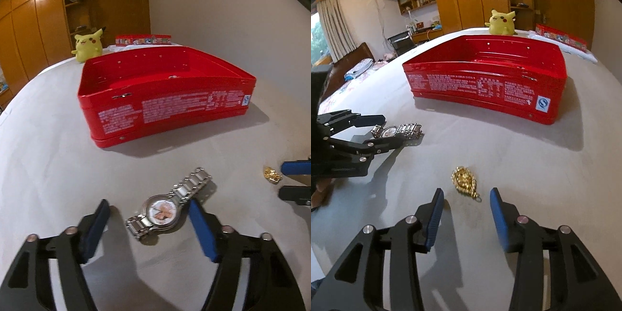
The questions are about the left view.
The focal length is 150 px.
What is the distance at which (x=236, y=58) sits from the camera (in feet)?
2.889

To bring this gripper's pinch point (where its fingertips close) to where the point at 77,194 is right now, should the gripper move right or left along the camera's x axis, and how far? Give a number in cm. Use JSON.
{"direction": "left", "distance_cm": 6.9}

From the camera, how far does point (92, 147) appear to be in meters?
0.162

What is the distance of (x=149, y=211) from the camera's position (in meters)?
0.110

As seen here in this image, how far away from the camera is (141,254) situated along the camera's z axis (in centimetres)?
9.1

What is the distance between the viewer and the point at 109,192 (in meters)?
0.125

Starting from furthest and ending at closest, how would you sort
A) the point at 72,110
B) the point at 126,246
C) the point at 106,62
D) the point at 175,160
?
the point at 106,62 > the point at 72,110 > the point at 175,160 > the point at 126,246

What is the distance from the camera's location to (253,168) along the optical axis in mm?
140

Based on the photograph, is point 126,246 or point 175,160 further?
point 175,160

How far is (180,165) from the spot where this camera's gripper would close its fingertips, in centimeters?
4.7

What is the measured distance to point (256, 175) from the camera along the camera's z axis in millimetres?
134

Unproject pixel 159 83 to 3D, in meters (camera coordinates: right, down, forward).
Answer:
(0.004, -0.069, 0.129)

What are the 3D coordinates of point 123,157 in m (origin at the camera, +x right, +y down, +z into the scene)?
(-0.034, 0.002, 0.152)

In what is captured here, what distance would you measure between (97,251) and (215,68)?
1.126 feet

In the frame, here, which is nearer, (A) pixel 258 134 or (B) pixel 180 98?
(B) pixel 180 98

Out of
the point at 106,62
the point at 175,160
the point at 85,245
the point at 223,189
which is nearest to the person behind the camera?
the point at 85,245

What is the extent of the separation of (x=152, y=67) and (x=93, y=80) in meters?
0.146

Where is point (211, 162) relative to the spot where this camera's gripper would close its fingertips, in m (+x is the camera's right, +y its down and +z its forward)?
(0.064, -0.035, 0.018)

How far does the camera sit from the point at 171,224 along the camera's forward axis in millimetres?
104

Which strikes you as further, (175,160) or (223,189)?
(175,160)

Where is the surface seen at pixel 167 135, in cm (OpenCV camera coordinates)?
(1.4, -2.4, 17.3)

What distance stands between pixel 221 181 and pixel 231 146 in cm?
5.5

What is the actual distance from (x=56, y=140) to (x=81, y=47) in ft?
1.805

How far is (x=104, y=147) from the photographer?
0.161 meters

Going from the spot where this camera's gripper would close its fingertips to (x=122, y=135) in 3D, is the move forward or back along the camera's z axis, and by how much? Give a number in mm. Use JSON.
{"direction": "forward", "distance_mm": 29}

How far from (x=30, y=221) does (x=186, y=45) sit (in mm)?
1952

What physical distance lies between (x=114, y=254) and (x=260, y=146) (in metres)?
0.206
